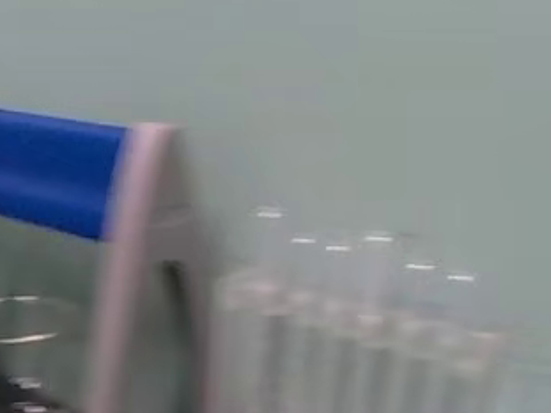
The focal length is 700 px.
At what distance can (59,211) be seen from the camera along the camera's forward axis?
1.405 feet

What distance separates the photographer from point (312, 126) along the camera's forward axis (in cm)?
44.5

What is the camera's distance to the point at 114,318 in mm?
392

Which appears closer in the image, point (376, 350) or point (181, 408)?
point (376, 350)

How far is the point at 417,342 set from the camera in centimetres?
37.9

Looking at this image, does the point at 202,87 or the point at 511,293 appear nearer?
the point at 511,293

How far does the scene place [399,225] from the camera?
424mm

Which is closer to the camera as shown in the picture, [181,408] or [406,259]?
[406,259]

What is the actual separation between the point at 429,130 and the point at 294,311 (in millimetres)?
129

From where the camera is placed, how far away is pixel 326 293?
401 mm

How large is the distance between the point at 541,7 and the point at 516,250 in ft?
0.41

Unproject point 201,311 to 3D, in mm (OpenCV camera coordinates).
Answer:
(-49, 70, 459)

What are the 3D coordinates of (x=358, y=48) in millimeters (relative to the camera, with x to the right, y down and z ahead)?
(48, -91, 421)

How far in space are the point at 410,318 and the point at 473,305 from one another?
4.8 cm

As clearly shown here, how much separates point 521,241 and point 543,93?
0.260ft

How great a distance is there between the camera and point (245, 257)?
49.0 centimetres

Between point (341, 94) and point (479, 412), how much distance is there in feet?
0.69

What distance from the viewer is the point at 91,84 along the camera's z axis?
21.34 inches

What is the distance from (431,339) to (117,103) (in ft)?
0.97

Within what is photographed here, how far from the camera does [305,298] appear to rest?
0.40 metres

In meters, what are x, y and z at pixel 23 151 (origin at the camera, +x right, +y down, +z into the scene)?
(-0.161, -0.034, 0.449)
